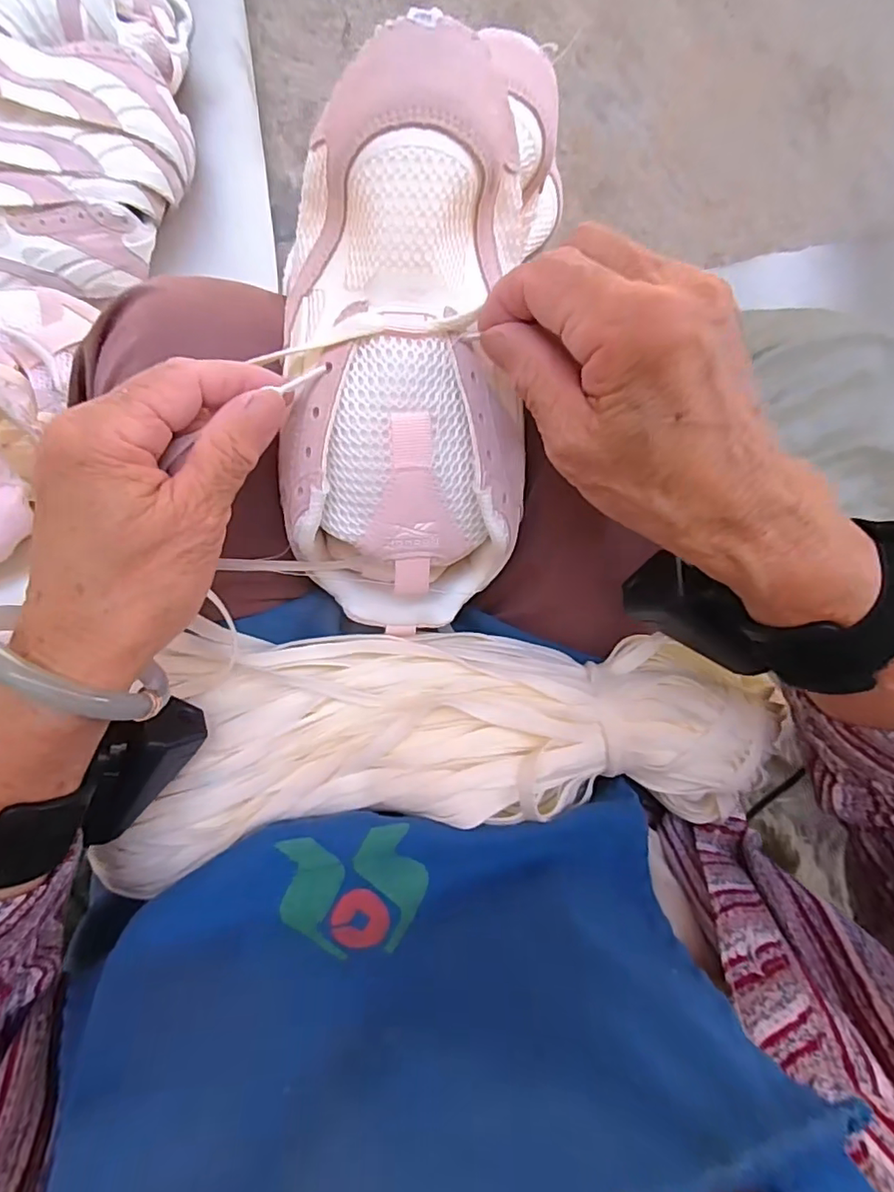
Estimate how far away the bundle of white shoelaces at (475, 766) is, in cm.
27.3
